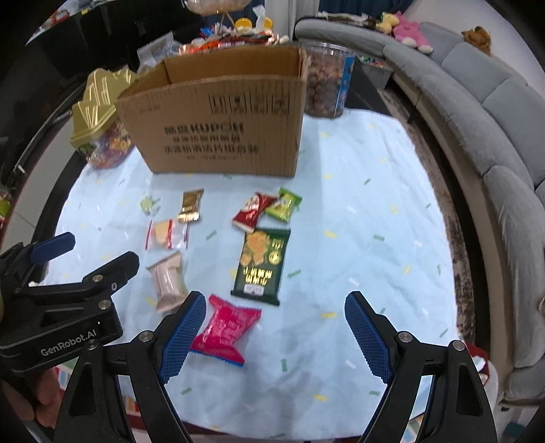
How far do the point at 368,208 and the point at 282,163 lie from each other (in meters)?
0.130

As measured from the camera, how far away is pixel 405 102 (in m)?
1.072

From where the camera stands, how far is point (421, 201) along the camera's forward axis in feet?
0.885

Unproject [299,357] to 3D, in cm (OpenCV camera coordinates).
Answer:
(2.5, 12.7, 19.0)

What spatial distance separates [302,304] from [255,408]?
5.05 inches

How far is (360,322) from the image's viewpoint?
92 mm

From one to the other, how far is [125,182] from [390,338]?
1.335 feet

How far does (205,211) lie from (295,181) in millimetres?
128

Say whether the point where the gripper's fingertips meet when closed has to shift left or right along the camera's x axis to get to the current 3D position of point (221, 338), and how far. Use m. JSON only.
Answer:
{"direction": "left", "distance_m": 0.050}

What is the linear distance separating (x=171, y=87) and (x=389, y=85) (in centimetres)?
187.7

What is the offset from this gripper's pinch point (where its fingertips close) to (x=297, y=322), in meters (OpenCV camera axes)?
(0.022, 0.056, 0.078)

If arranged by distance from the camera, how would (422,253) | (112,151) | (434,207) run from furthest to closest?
(112,151) → (434,207) → (422,253)

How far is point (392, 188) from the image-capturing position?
28.2 cm

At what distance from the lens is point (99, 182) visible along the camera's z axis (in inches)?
11.71

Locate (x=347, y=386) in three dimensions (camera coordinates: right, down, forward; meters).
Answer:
(0.077, 0.163, 0.173)

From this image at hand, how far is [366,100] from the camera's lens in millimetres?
412

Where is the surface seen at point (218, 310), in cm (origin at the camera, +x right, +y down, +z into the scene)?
(-5.5, 7.2, 18.7)

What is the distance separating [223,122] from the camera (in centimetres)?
20.3

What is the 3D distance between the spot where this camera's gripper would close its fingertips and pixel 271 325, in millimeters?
96

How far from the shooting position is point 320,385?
17.5cm

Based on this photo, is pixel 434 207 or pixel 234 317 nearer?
pixel 234 317

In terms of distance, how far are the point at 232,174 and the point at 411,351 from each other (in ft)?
0.954

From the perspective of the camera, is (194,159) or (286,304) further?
(194,159)

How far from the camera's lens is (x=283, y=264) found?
0.234 meters

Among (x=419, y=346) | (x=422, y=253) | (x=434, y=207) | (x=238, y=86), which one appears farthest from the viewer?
(x=434, y=207)

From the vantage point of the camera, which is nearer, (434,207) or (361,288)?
(361,288)

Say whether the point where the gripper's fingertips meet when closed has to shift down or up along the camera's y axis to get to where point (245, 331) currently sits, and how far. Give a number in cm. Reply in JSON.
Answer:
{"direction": "down", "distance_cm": 5.8}
